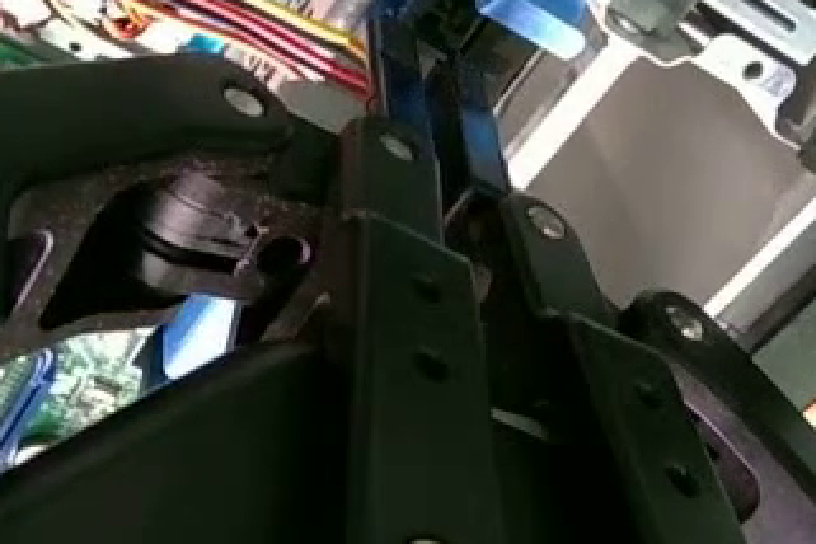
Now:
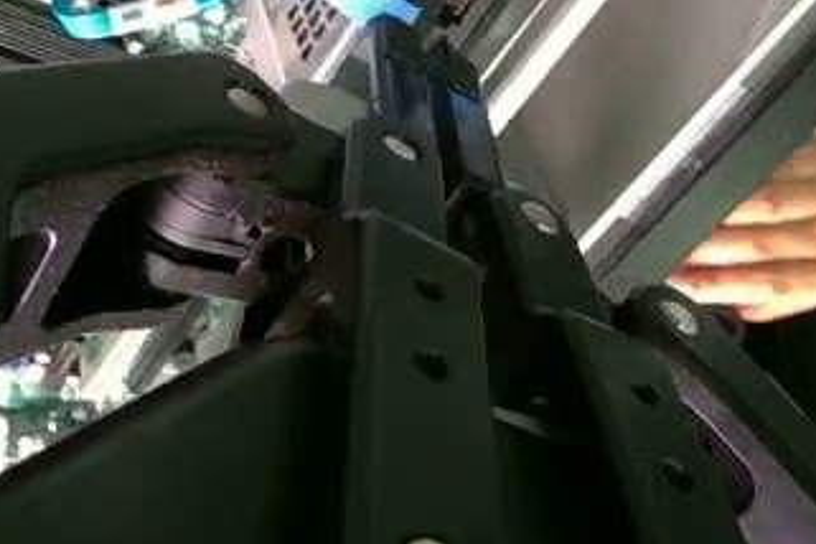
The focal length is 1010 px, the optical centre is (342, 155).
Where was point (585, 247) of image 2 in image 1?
hidden
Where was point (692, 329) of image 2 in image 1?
on the gripper
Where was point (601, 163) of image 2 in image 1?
hidden
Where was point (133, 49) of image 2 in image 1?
hidden
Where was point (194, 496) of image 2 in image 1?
on the gripper
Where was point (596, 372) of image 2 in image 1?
on the gripper
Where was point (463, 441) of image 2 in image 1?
on the gripper
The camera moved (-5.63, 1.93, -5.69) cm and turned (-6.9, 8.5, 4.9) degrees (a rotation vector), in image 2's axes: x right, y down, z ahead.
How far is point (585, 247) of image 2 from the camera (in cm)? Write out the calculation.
Same point in image 1: hidden, so can't triangulate
Depth ≈ 26.4 cm
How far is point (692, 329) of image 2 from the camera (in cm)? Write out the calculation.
Same point in image 1: it moves with the camera, so can't triangulate
Depth ≈ 12.1 cm
